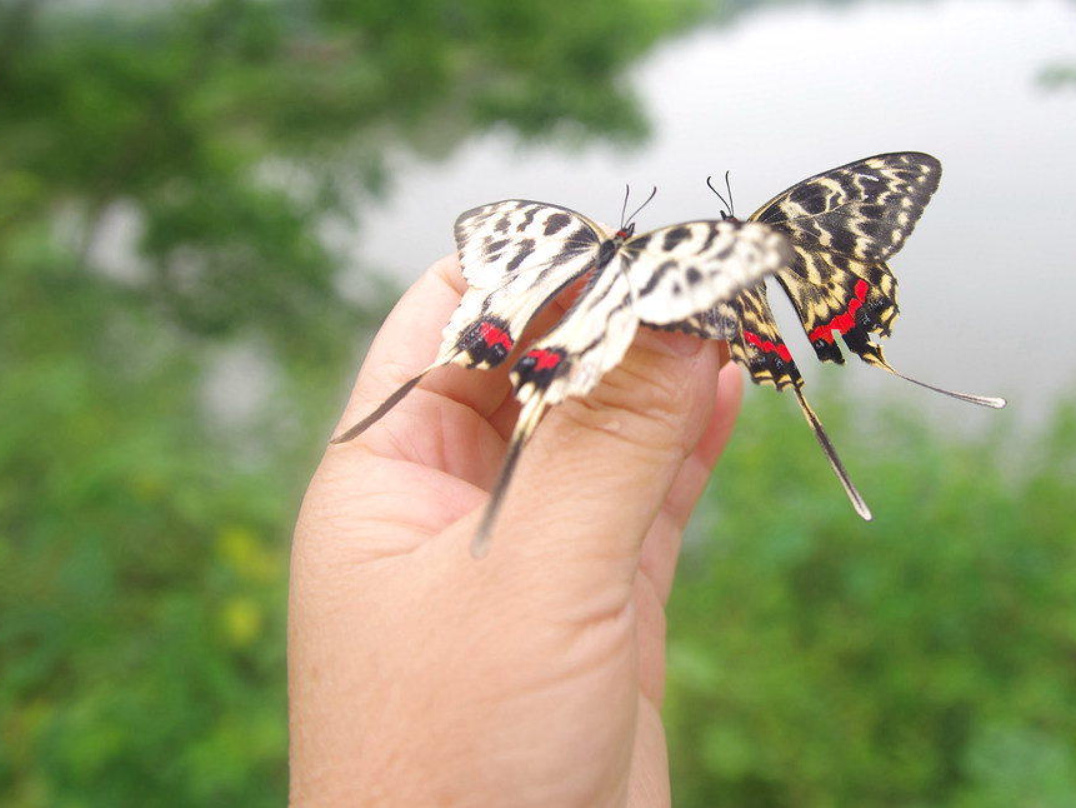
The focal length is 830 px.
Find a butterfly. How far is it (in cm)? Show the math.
Pixel: (600, 309)
Edge pixels: (331, 439), (761, 224)
Span in the image = √((761 − 331)² + (439 − 224)²) = 481 px
True span ≈ 8.0 cm
Depth = focal length × true span ÷ span in the image = 830 × 8.0 ÷ 481 = 13.8 cm
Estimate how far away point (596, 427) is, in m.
0.14
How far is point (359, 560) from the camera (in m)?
0.14
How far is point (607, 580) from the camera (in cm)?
13.4
